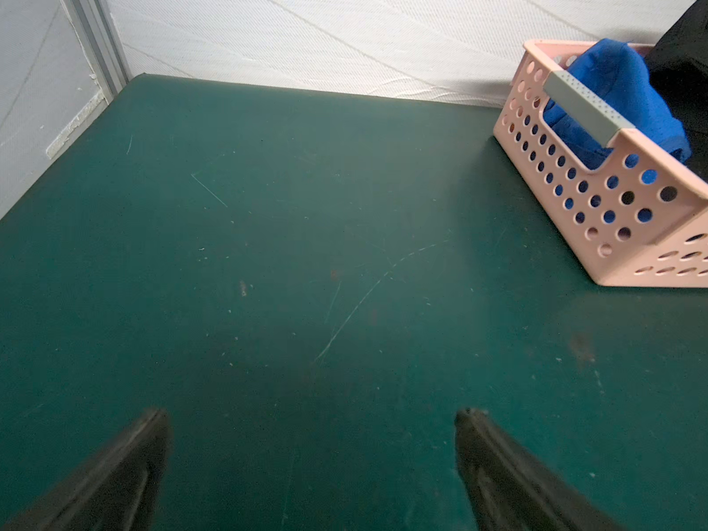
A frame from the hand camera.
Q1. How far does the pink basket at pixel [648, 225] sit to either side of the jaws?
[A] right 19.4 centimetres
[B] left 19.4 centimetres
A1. A

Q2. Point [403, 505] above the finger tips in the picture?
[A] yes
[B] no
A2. B

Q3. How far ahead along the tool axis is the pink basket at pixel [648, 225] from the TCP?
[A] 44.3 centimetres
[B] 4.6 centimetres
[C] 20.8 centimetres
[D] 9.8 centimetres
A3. D

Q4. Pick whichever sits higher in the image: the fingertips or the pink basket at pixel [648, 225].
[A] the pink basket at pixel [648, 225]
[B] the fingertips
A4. A

